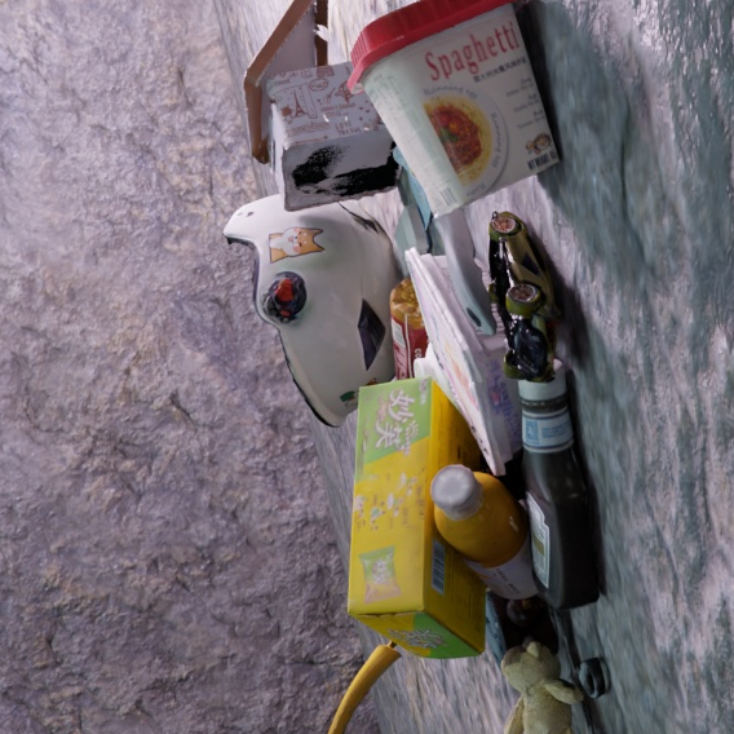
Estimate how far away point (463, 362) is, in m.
0.932
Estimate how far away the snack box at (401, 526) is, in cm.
103.4
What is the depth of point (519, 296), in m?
0.839
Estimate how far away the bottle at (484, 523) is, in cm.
98.0
